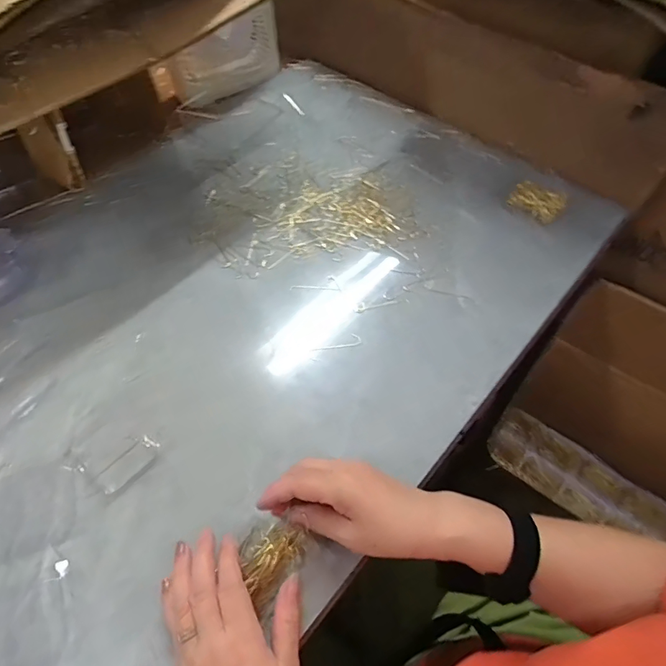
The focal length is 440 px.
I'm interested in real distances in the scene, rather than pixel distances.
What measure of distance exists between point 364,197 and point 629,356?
1.560 feet

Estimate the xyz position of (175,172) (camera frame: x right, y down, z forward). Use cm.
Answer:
(-23.4, -23.8, 65.9)

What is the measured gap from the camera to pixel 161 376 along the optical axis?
0.463m

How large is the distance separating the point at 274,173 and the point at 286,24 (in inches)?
16.62

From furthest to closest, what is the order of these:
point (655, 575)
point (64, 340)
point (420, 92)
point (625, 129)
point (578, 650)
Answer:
1. point (420, 92)
2. point (625, 129)
3. point (64, 340)
4. point (655, 575)
5. point (578, 650)

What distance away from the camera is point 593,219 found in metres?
0.575

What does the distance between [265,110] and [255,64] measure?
0.135 m

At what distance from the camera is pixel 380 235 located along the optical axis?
1.874 feet

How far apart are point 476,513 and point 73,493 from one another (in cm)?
35.3

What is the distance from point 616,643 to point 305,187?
57.5 centimetres

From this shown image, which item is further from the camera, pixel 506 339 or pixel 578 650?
pixel 506 339

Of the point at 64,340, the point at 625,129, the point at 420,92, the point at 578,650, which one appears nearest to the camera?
the point at 578,650

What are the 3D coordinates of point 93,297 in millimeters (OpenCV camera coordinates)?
(-280, -41, 518)

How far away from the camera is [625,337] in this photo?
66.2cm

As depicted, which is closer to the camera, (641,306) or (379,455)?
(379,455)

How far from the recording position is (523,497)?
476 mm

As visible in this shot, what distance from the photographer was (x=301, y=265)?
556 mm

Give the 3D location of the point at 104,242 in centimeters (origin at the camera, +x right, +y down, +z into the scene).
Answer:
(-28.7, -11.3, 55.7)

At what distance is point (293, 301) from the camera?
0.526 meters

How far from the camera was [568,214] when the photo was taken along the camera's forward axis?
1.915ft

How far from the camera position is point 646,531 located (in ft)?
2.790

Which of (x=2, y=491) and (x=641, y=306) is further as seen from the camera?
(x=641, y=306)

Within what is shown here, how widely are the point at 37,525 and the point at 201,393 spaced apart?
0.577 feet
